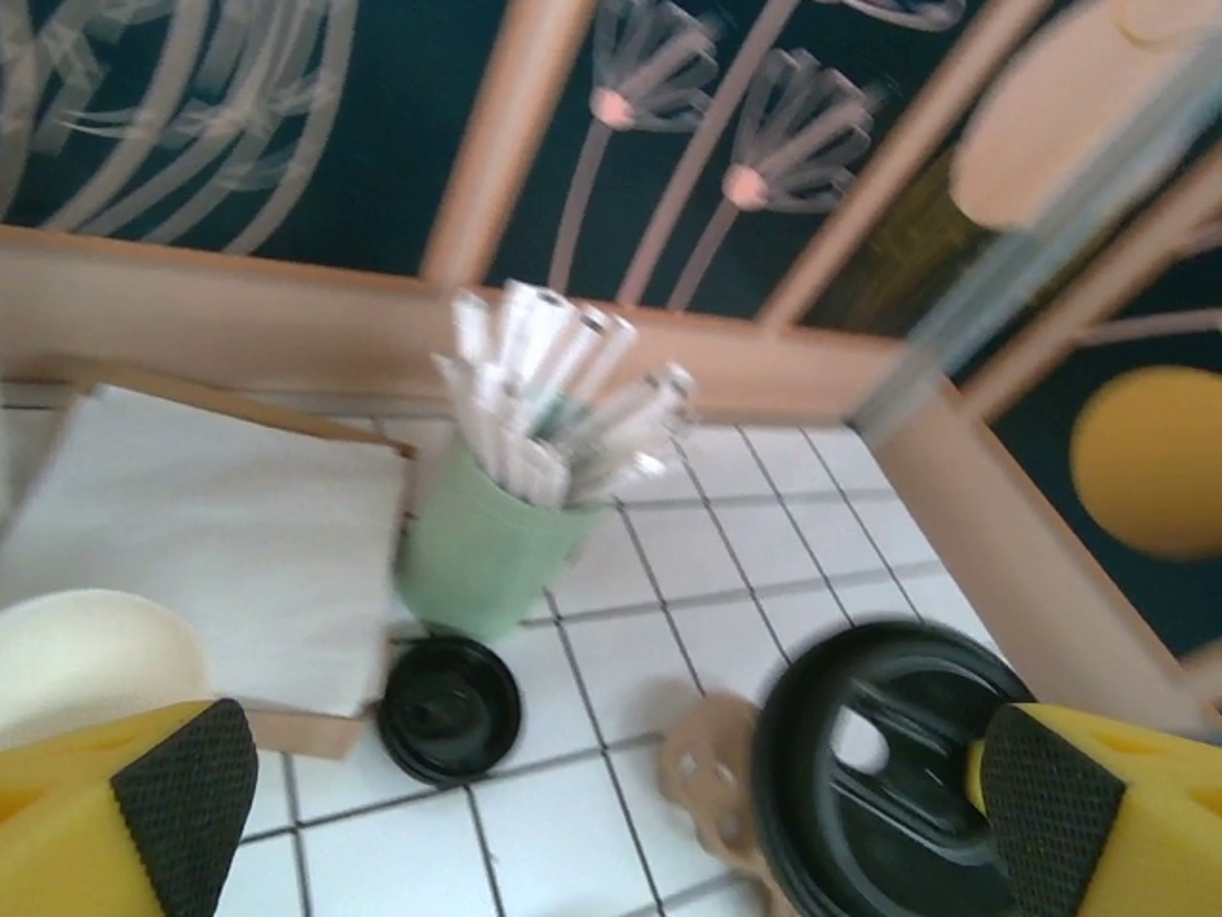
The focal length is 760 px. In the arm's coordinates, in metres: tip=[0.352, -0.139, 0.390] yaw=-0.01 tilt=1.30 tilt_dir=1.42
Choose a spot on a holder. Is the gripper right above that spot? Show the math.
Holder: pixel (487, 554)
Spot straight below the gripper: below the image
Gap right in the image ≈ 0.050 m
Gap up in the image ≈ 0.248 m
Image right, in the arm's axes = (cos(yaw), sin(yaw)) = (cos(-0.01), sin(-0.01)) = (1.000, -0.010)
Image up, in the arm's axes = (-sin(yaw), cos(yaw)) = (0.010, 1.000)
Move = gap right × image right + gap up × image up = 0.050 × (1.000, -0.010) + 0.248 × (0.010, 1.000) = (0.052, 0.247) m
New position = tip + move = (0.352, -0.139) + (0.052, 0.247) = (0.404, 0.108) m
Length of the move = √(0.052² + 0.247²) = 0.252 m
Lined up (within 0.02 m)? 0.252 ≥ 0.02, so no
